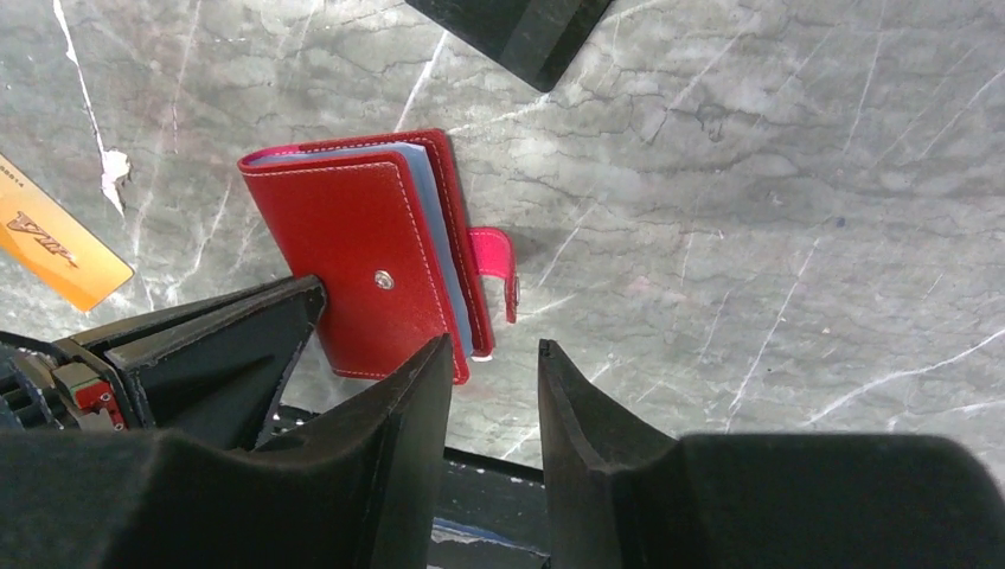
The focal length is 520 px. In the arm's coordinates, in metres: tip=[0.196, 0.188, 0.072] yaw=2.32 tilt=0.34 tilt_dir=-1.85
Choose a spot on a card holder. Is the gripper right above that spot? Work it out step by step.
Card holder: at (357, 249)
Where the gripper would land: (528, 240)
Offset right in the picture: about -0.063 m
Offset up in the picture: about 0.001 m
Picture right, in the arm's axes = (cos(yaw), sin(yaw)) = (cos(2.32), sin(2.32)) = (-0.681, 0.732)
Picture up, in the arm's axes = (-sin(yaw), cos(yaw)) = (-0.732, -0.681)
Move = offset right * picture right + offset up * picture up = -0.063 * (-0.681, 0.732) + 0.001 * (-0.732, -0.681) = (0.042, -0.047) m
New position = tip + move = (0.196, 0.188) + (0.042, -0.047) = (0.238, 0.141) m
Distance to move = sqrt(0.042^2 + (-0.047)^2) = 0.063 m
Lined up (within 0.02 m)? 0.063 >= 0.02, so no
